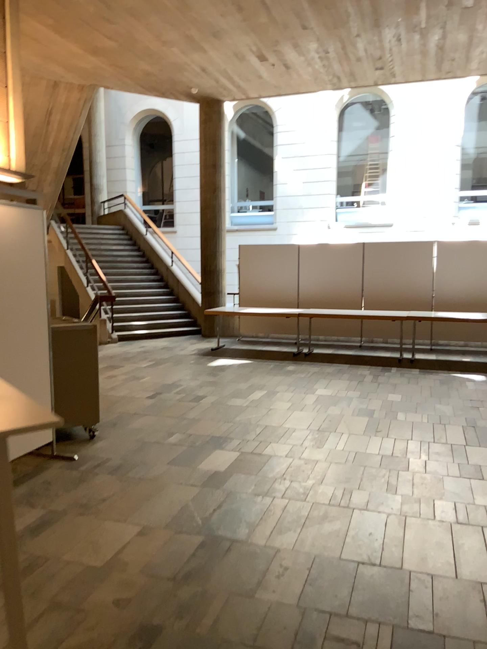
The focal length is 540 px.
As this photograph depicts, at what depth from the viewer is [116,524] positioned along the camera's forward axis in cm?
314

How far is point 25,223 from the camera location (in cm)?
384

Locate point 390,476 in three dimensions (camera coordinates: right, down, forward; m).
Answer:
(1.05, 1.13, 3.83)

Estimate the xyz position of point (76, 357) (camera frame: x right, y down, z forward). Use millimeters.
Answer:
(-1372, 331, 4457)

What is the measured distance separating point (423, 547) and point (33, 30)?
4.43 m

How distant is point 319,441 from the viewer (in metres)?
4.53

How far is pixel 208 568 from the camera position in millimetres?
2686

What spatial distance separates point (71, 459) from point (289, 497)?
1743mm

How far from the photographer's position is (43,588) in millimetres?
2533

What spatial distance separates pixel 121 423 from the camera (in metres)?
4.89

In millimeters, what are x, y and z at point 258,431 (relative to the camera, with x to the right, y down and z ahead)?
(143, 1002, 4766)

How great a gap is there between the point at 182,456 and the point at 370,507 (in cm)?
151

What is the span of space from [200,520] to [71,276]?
2224mm

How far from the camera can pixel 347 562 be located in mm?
2730

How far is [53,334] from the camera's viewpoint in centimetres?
425

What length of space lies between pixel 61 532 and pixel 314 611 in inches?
59.2

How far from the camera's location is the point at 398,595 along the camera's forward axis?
8.07ft
